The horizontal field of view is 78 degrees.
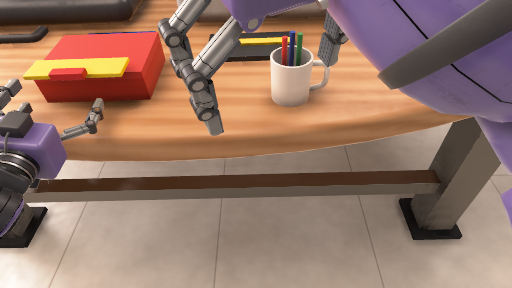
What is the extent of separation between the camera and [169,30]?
9.89 inches

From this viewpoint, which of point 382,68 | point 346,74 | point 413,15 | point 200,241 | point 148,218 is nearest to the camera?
point 413,15

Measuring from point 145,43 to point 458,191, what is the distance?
41.57 inches

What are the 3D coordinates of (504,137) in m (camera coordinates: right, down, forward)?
(0.095, -0.002, 0.122)

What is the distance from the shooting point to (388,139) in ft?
5.333

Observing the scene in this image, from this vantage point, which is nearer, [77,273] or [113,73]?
[113,73]

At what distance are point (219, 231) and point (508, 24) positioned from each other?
1292mm

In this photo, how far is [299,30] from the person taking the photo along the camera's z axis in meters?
0.865

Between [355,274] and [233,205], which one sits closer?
[355,274]

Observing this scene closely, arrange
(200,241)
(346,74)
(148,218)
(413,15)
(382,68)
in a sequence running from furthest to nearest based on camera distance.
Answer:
(148,218), (200,241), (346,74), (382,68), (413,15)

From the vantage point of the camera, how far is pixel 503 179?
142.2cm

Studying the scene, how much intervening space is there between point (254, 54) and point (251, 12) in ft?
1.872

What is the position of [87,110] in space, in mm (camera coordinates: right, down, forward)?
(-344, -68, 650)

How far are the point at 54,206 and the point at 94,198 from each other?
1.393ft

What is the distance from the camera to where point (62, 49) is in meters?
0.688

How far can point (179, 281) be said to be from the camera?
1155 mm

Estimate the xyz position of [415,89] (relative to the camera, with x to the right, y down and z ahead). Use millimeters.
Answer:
(57, -19, 114)

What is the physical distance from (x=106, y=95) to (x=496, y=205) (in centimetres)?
151.6

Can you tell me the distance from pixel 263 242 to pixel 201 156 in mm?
742

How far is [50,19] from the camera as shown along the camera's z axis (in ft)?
2.964

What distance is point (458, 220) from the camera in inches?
50.66

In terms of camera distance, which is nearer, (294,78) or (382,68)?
(382,68)

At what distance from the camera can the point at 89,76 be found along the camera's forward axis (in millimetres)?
576
